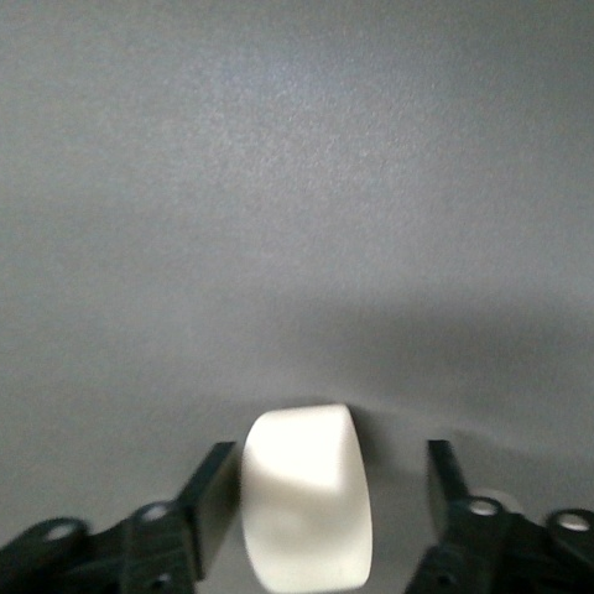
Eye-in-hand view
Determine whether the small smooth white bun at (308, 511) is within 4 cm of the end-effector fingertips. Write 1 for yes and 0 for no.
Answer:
1
